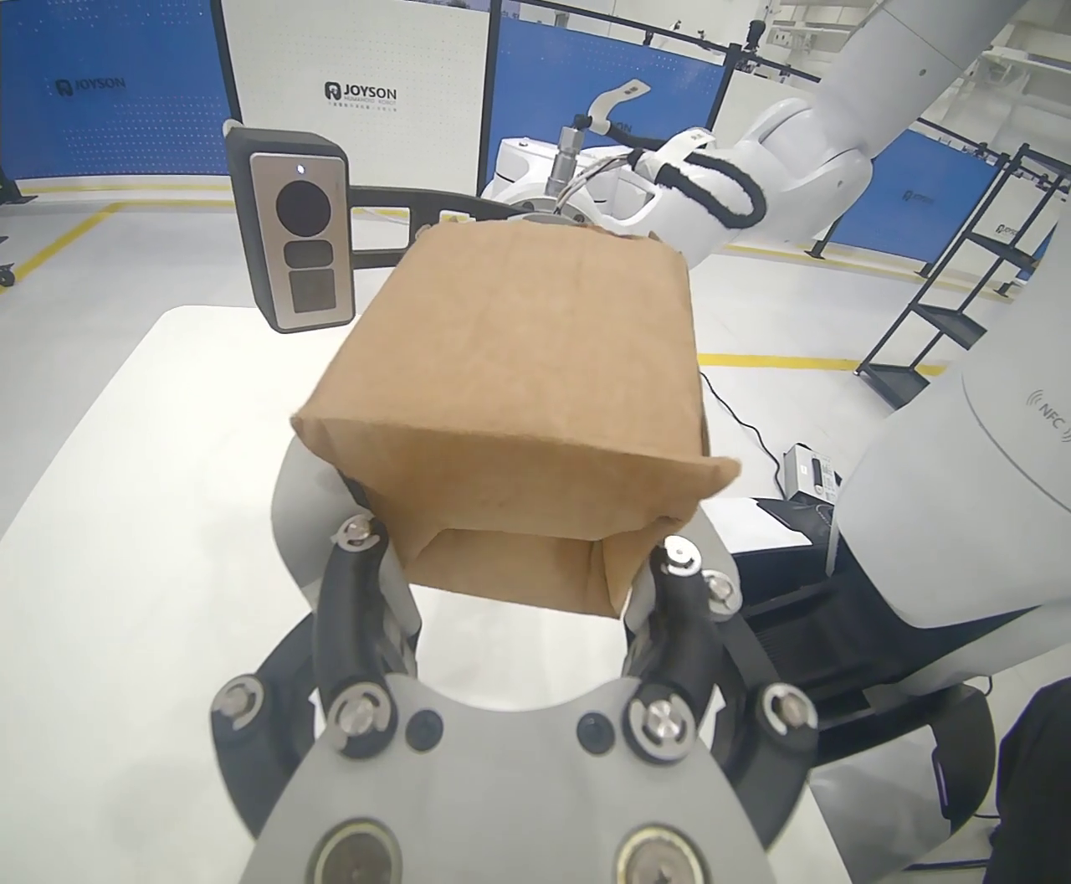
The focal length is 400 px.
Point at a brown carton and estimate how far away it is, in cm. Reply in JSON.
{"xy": [511, 403], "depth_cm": 7.9}
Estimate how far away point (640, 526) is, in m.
0.090
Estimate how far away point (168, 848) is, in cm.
18.7
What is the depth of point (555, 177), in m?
0.184
